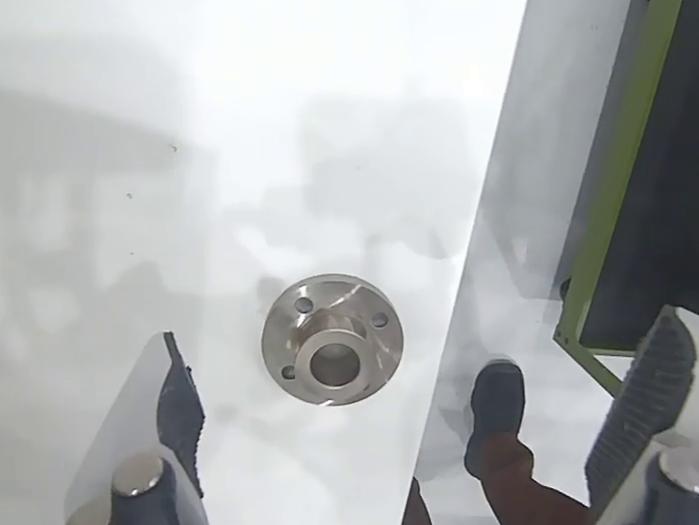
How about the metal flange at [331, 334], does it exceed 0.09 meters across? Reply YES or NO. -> NO
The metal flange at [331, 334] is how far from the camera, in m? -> 0.174 meters
